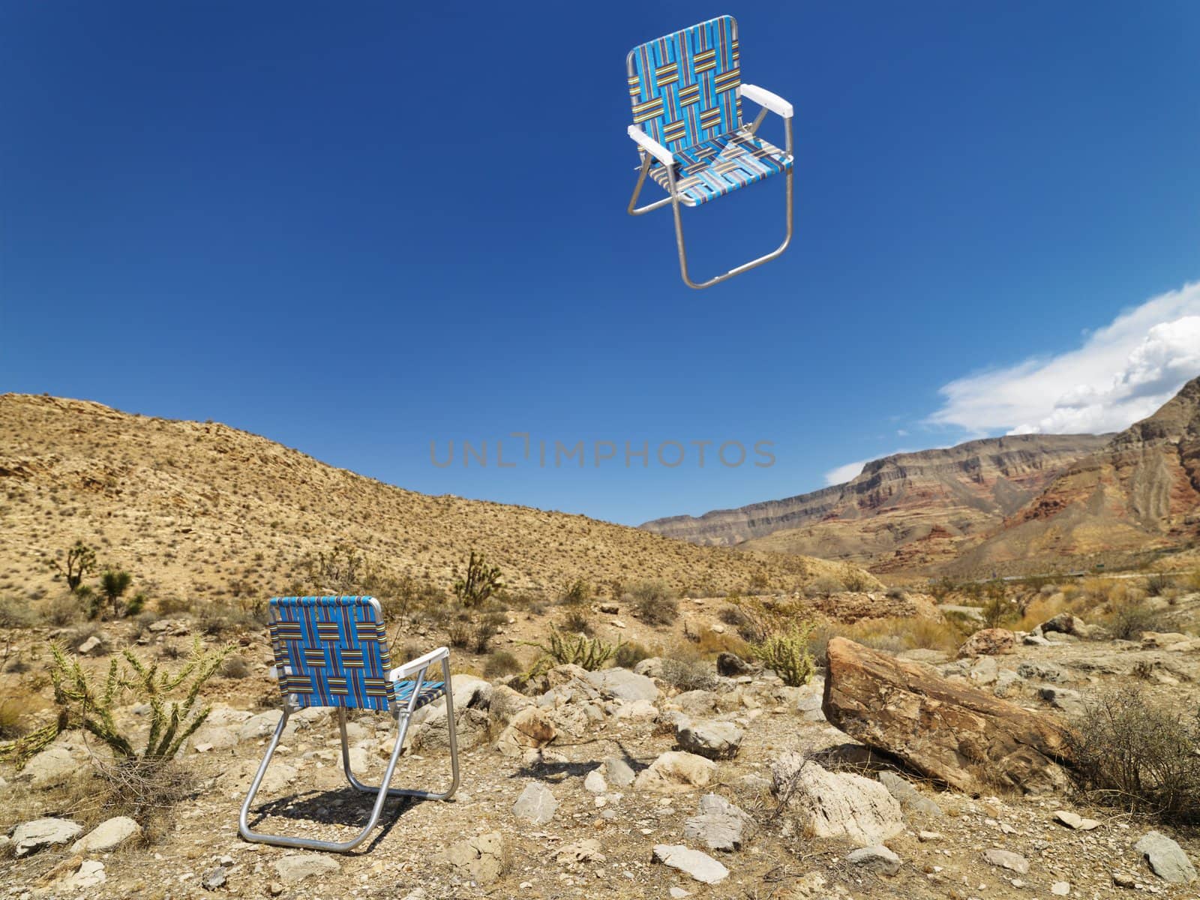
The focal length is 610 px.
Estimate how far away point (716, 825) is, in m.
3.213
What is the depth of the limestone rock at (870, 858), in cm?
286.9
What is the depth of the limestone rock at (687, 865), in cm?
290.8
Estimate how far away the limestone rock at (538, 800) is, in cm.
357.6
